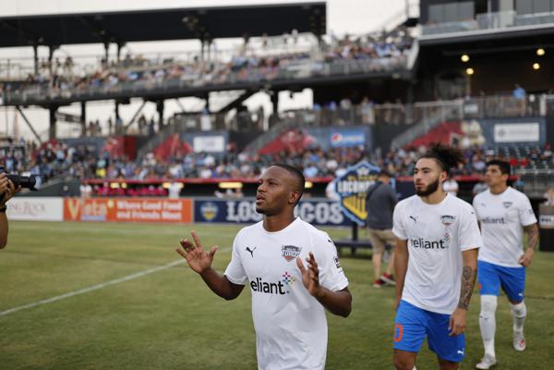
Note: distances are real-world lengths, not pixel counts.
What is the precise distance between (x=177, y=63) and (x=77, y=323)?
37.6 meters

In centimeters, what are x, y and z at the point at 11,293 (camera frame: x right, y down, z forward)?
(-487, 199, 1008)

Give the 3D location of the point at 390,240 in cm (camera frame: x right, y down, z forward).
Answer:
(238, 116, 1156)

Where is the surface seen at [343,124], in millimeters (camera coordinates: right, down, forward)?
(3943, -3612, 32812)

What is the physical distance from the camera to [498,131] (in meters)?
29.0

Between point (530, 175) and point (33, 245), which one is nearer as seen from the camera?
point (33, 245)

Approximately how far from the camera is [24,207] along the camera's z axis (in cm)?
2819

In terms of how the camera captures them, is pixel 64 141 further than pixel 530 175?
Yes

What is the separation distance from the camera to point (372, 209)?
1186 cm

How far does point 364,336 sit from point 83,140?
3663cm

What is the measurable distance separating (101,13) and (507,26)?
106 feet

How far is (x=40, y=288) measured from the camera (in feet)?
34.9

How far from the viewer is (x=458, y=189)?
85.0ft

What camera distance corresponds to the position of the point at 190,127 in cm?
3703

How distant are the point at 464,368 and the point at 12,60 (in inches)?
2012

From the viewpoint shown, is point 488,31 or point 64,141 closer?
point 488,31

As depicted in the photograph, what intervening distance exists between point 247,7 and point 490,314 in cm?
4140

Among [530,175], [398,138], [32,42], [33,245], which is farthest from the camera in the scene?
[32,42]

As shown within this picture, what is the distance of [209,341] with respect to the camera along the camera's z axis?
7262 mm

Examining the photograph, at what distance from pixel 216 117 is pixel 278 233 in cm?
3344

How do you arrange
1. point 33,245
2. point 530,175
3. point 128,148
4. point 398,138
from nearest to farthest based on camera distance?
point 33,245 < point 530,175 < point 398,138 < point 128,148

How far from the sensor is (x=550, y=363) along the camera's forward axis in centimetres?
637

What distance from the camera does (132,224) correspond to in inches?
1005
